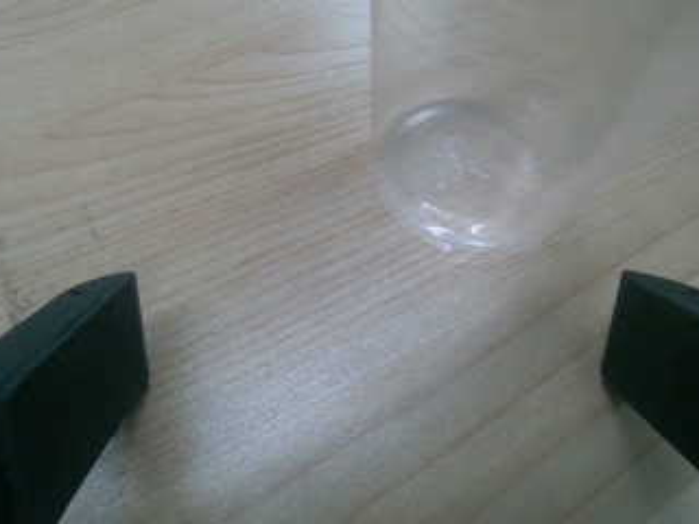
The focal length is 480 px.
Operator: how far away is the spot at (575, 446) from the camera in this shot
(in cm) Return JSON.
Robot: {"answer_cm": 9.5}
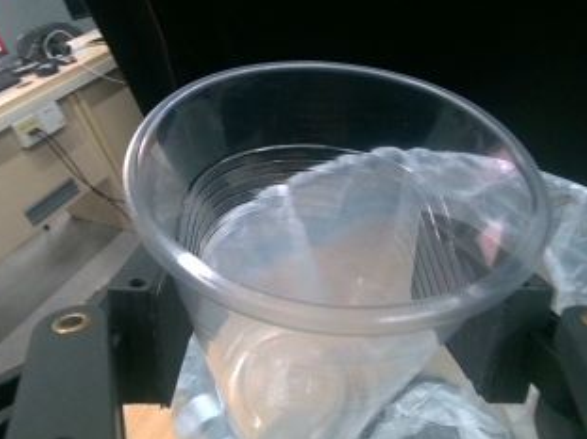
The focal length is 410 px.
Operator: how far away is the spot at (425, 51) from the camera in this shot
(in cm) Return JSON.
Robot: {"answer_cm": 96.0}
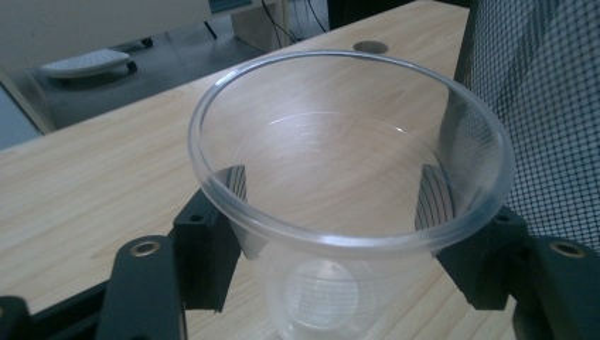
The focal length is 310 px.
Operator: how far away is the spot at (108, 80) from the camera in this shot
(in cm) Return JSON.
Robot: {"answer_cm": 166.2}
